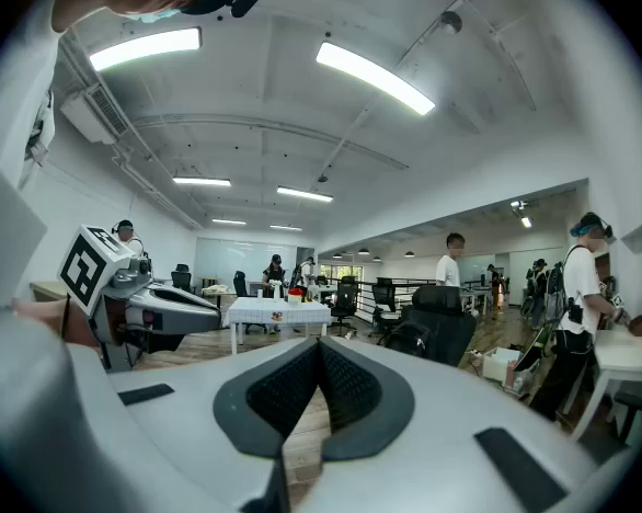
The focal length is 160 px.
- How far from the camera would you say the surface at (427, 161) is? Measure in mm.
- Approx. 2526 mm.
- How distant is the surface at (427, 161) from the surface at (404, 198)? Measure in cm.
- Approx. 86.9 cm.
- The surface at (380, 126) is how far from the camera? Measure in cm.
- Approx. 218.4 cm.
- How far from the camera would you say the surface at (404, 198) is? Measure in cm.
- Approx. 314.8 cm.
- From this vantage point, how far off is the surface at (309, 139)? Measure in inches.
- Approx. 108.1 in.
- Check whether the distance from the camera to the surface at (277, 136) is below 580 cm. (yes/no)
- Yes.
